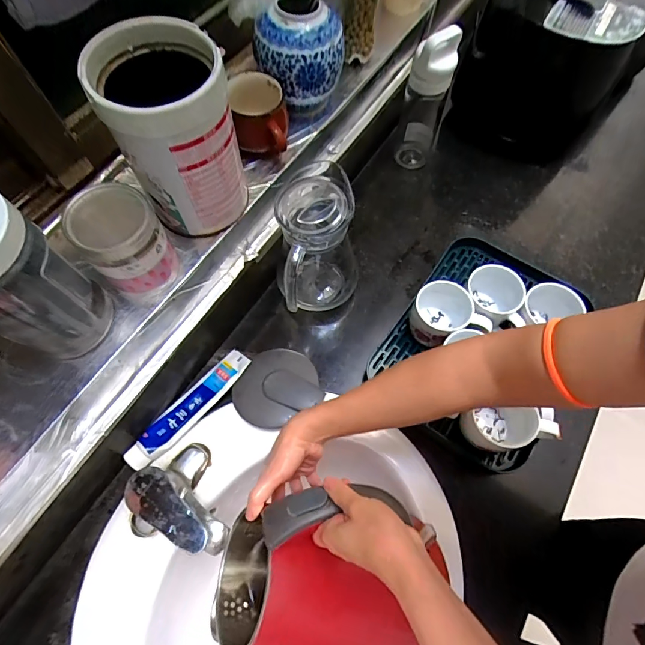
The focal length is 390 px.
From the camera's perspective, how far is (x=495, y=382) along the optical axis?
343 millimetres

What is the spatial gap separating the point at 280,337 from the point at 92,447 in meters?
0.308

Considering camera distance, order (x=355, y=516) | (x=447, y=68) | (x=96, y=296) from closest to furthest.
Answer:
(x=355, y=516) < (x=96, y=296) < (x=447, y=68)

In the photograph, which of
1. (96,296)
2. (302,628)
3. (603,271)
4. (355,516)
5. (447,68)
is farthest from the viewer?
(603,271)

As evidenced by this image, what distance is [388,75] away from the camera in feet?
2.383

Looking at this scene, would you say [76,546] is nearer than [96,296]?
No

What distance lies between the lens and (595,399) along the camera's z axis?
281mm

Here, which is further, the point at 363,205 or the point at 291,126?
the point at 363,205

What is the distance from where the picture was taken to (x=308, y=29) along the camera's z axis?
0.490 meters

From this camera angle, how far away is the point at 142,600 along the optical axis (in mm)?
509

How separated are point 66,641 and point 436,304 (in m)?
0.649

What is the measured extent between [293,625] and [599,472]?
0.437 metres

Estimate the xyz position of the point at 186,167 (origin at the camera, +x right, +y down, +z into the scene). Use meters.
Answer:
(-0.140, -0.160, 0.398)

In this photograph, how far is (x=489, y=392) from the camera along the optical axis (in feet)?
1.140

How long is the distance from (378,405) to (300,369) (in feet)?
0.696

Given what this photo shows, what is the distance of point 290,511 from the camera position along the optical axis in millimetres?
359

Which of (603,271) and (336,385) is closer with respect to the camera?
(336,385)

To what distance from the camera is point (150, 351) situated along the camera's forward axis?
496 millimetres

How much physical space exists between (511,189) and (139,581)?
0.896 m

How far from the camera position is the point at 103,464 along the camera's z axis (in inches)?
19.39

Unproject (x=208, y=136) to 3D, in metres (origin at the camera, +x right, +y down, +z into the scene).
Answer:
(-0.113, -0.183, 0.380)

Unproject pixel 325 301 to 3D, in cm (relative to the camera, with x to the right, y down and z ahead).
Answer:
(0.4, -3.4, 64.1)

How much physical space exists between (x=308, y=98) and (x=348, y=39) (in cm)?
13.9
